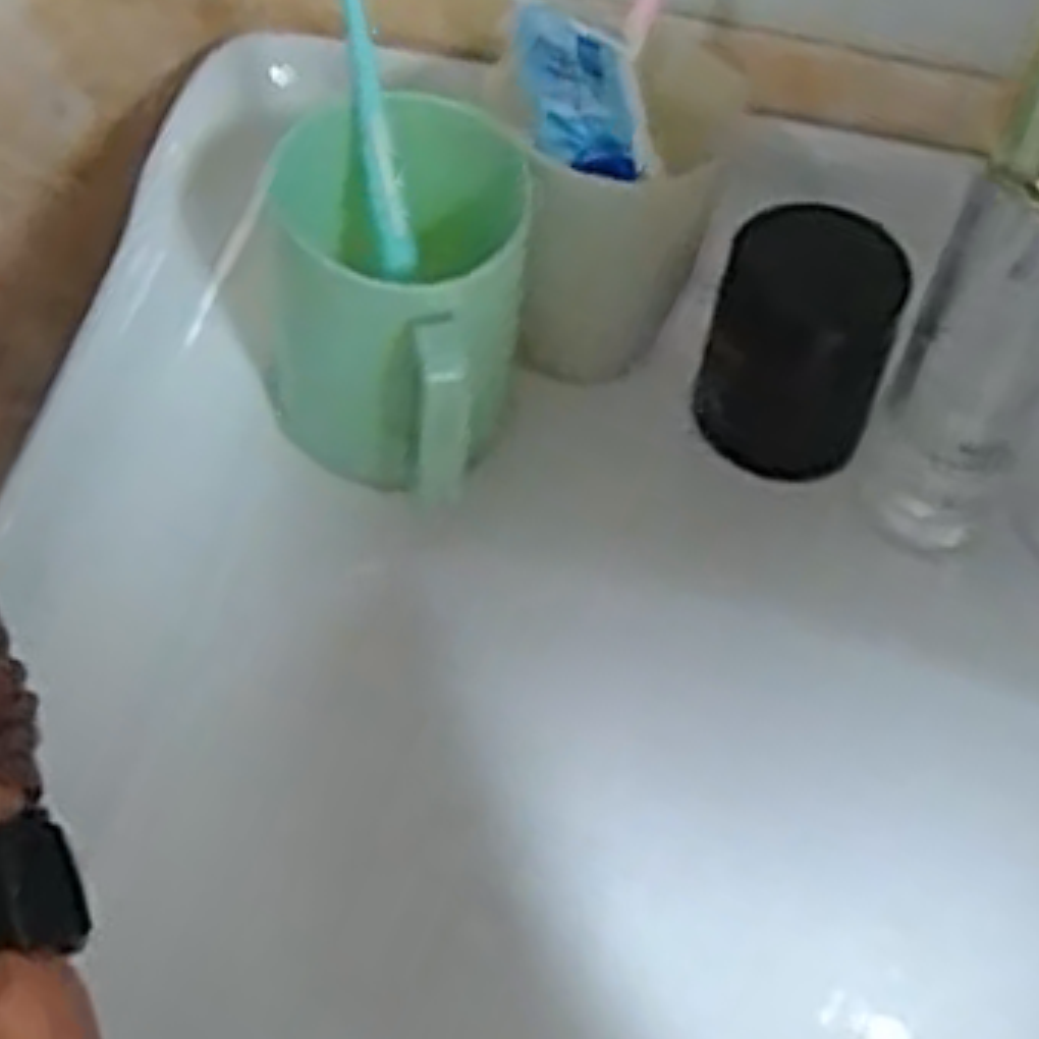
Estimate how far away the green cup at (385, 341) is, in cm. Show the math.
Opposite edges: (411, 90), (369, 488)
True size ≈ 12.3 cm
Apparent size = √((411 - 369)² + (488 - 90)²) = 400 px
Focal length ≈ 1780 px
Distance from the camera = focal length · true size / apparent size = 1780 · 12.3 / 400 = 54.7 cm
